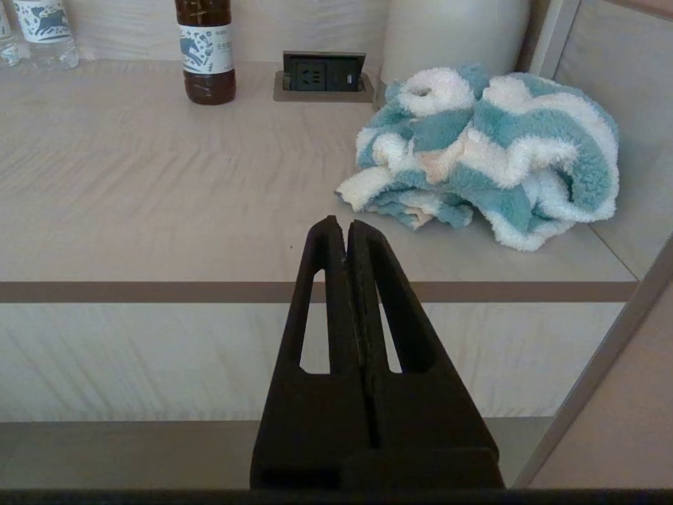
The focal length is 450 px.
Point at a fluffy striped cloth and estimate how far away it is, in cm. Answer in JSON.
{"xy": [496, 144], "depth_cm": 30.0}
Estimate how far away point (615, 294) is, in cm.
32.1
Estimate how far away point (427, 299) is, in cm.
31.0
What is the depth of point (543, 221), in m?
0.329
